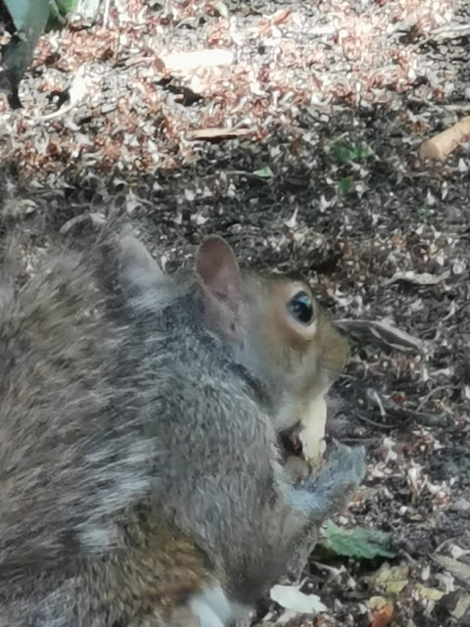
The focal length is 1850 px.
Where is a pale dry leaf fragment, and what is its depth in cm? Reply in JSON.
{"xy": [381, 333], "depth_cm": 62.1}
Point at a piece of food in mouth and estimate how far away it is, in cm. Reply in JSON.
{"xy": [313, 431], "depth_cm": 55.9}
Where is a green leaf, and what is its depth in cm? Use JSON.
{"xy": [356, 542], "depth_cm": 56.4}
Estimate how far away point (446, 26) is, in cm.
76.7
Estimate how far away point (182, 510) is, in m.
0.49
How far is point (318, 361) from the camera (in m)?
0.54
